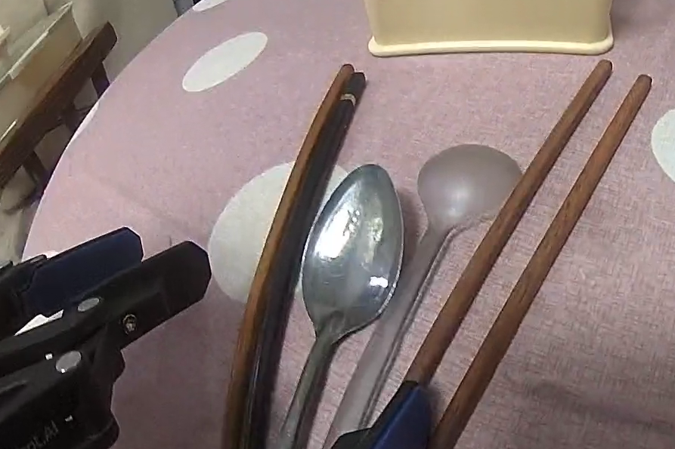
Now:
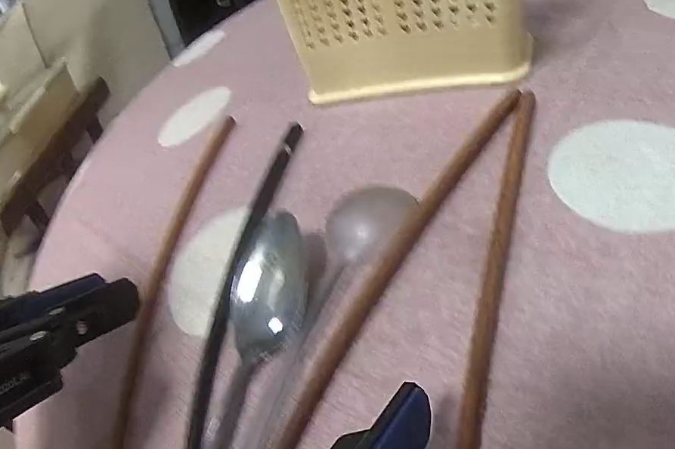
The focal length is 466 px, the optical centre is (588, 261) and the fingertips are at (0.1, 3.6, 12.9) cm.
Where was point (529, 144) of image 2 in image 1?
[632, 119]
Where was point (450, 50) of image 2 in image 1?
[539, 13]
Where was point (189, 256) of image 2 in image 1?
[235, 211]
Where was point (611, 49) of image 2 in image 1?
out of view
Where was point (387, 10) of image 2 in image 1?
out of view
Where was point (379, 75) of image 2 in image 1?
[456, 30]
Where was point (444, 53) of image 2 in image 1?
[532, 15]
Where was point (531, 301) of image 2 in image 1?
[657, 277]
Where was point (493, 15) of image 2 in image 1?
out of view
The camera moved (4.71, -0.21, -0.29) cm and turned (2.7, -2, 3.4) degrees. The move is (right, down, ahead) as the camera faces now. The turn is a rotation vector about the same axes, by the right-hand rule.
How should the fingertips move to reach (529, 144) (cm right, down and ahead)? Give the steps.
Same point in image 1: (632, 119)
Lens distortion: small
With the camera's turn undone = (632, 119) rotated by (-2.7, 2, -3.4) degrees = (640, 139)
Parallax in x = 640 - 529 = 111 px
Pixels from centre = 640 - 588 = 52 px
Depth = (focal length * move right - pixels from centre * move ahead) / parallax = (466 * 4.71 - 52 * (-0.29)) / 111 = (2194.86 - (-15.08)) / 111 = 2209.94 / 111 = 19.9 cm
Right of the camera = (x - centre x) * depth / focal length = (529 - 588) * 19.9 / 466 = -2.5 cm
Down from the camera = (y - centre y) * depth / focal length = (144 - 261) * 19.9 / 466 = -5.0 cm
From the fingertips = (right, down, depth) - fingertips = (-2.5, -5.0, 19.9) - (0.1, 3.6, 12.9) = (-2.6, -8.6, 7.0) cm
Between the fingers? no
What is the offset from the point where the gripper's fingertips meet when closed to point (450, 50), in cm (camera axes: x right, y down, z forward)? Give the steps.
Same point in image 1: (539, 13)
Lens distortion: too large to triangulate
Depth by eye ≈ 21.5 cm
Right of the camera ≈ -7.1 cm
Down from the camera ≈ -10.9 cm
From the fingertips = (right, down, depth) - fingertips = (-7.1, -10.9, 21.5) - (0.1, 3.6, 12.9) = (-7.2, -14.5, 8.6) cm
Between the fingers? no
